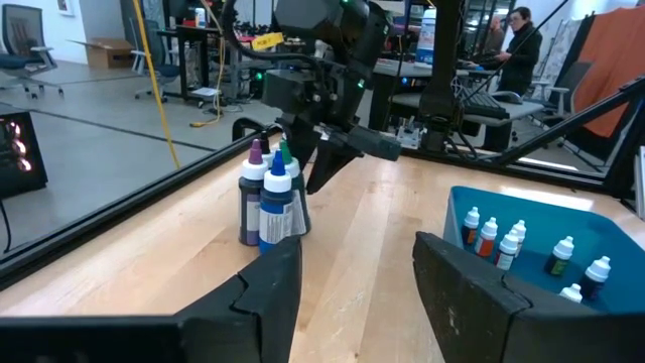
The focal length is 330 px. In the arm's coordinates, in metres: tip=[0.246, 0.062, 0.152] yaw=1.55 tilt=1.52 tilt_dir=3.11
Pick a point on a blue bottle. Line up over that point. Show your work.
Blue bottle: at (276, 196)
Spot straight below the gripper: below the picture
Gap right in the picture ≈ -0.050 m
Gap up in the picture ≈ 0.198 m
Picture right, in the arm's axes = (cos(yaw), sin(yaw)) = (cos(1.55), sin(1.55)) = (0.021, 1.000)
Picture up, in the arm's axes = (-sin(yaw), cos(yaw)) = (-1.000, 0.021)
Move = gap right * picture right + gap up * picture up = -0.050 * (0.021, 1.000) + 0.198 * (-1.000, 0.021) = (-0.199, -0.046) m
New position = tip + move = (0.246, 0.062) + (-0.199, -0.046) = (0.047, 0.016) m
Distance to move = sqrt((-0.199)^2 + (-0.046)^2) = 0.204 m
Already lined up (within 0.02 m)? 0.204 >= 0.02, so no
